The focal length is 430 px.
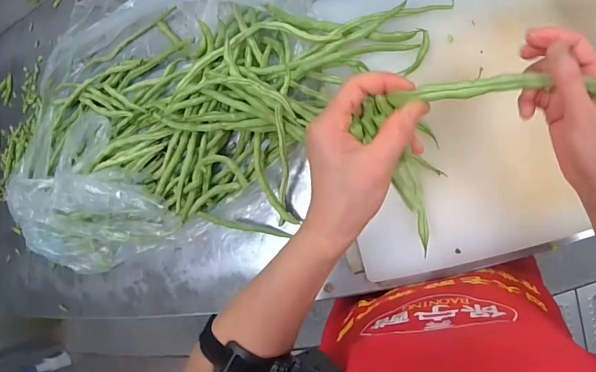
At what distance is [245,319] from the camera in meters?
0.316

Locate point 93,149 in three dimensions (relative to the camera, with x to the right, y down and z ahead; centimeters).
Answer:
(-31.4, -4.2, 59.8)

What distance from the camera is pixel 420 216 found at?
1.469 feet

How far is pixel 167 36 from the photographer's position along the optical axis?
598 mm

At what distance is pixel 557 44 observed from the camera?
23.3 cm

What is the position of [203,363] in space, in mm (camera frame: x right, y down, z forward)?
(-84, 142, 323)

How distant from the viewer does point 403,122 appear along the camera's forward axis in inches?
10.79

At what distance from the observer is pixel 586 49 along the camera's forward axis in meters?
0.241

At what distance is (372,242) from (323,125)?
24.8 centimetres

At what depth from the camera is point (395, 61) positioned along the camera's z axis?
18.43 inches

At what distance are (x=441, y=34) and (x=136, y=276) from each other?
55.1 centimetres

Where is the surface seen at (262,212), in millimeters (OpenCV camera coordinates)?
(-46, 34, 548)

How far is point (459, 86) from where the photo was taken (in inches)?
11.17

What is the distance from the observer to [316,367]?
1.025ft
